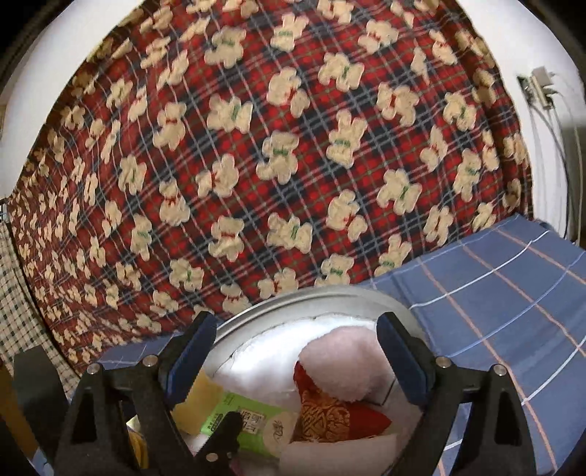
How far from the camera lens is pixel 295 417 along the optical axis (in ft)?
0.48

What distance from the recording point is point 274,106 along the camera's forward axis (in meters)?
0.28

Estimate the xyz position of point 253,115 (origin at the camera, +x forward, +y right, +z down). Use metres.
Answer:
(0.282, -0.061, -0.200)

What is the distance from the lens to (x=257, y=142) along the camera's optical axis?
0.30 meters

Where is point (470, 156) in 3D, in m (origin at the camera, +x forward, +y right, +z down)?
(0.280, 0.309, -0.169)

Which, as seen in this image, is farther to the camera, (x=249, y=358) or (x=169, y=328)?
(x=169, y=328)

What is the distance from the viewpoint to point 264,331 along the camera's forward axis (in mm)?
311

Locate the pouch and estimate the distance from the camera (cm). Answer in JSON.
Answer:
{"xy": [330, 414], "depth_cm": 13.1}

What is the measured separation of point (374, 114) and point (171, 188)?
33.7 centimetres

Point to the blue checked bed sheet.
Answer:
[513,293]

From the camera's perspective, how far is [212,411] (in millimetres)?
144

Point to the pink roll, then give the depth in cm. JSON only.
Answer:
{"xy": [341, 370], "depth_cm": 13.9}

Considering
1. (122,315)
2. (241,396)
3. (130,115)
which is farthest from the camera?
(122,315)

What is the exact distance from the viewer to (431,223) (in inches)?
13.02

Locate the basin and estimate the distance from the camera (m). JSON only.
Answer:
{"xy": [293, 300], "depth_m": 0.302}

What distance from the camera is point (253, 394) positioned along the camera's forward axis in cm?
22.4

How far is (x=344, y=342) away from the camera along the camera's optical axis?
0.546ft

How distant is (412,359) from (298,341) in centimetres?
22.6

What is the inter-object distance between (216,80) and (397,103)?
27.8 cm

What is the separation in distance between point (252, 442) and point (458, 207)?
17.18 inches

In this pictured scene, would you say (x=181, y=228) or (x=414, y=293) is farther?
(x=181, y=228)
